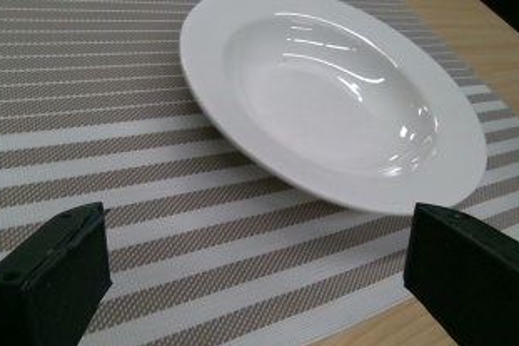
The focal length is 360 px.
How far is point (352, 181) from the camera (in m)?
0.19
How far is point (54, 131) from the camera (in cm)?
19.7
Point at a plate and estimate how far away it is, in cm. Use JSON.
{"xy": [337, 101], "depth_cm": 27.1}
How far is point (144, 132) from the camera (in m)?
0.21
